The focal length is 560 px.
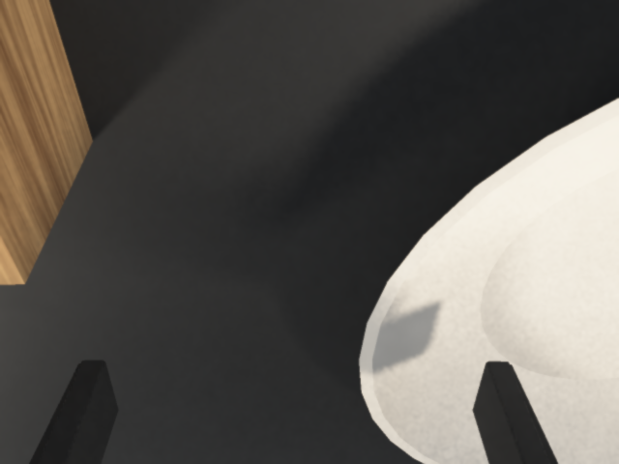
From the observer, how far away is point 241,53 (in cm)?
10.3

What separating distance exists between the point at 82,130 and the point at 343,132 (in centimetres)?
5.2

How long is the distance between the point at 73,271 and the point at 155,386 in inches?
2.10

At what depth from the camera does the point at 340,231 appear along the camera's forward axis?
0.439 feet

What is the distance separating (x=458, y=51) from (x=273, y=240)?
0.196ft

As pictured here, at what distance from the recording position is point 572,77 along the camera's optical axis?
0.356ft

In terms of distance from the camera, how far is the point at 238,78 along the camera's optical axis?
0.350 ft

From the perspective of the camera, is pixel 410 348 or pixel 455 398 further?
pixel 455 398

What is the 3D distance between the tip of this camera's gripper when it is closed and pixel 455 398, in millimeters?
56

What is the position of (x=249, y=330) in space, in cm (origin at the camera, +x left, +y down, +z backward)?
(1.7, 2.8, -15.8)

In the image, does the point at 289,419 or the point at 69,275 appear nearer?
the point at 69,275

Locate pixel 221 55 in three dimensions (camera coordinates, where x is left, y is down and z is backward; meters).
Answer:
(0.016, -0.033, -0.103)

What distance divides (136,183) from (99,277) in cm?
3.4

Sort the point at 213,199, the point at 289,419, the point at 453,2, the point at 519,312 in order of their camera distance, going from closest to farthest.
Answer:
the point at 453,2
the point at 213,199
the point at 519,312
the point at 289,419

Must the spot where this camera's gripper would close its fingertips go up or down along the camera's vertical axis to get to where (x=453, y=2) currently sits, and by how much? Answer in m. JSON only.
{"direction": "up", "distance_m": 0.076}

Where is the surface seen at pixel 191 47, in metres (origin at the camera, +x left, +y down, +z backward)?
(0.022, -0.034, -0.102)

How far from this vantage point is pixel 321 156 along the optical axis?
0.12 metres

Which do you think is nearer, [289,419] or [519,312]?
[519,312]

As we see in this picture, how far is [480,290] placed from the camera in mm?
143

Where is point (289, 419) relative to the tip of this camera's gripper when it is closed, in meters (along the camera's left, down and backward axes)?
(0.004, 0.029, -0.062)

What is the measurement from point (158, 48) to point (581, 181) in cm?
9.0

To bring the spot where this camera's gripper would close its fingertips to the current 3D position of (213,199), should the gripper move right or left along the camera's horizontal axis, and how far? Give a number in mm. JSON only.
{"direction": "left", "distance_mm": 19}

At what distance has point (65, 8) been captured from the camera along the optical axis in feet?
0.32

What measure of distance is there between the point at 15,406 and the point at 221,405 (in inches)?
2.60

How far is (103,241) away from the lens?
13.4 cm

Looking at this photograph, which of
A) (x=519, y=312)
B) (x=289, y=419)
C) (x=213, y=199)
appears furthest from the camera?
(x=289, y=419)

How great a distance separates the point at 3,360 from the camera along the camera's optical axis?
0.16 meters
